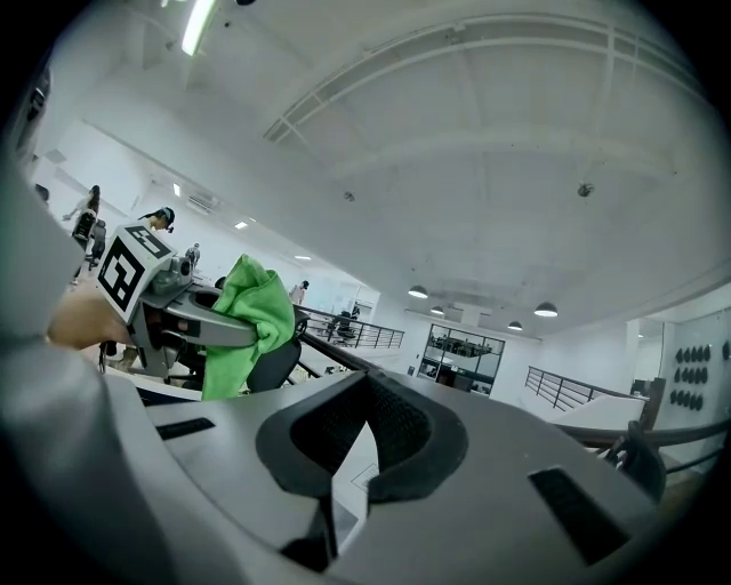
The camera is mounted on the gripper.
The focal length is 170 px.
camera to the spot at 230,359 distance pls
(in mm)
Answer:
156 millimetres
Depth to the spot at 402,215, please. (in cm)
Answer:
371.1 centimetres
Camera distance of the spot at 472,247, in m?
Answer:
3.859 metres
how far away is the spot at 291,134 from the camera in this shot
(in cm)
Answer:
219.0 centimetres
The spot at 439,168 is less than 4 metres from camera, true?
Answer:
yes
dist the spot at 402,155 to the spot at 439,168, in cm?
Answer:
60.6 centimetres
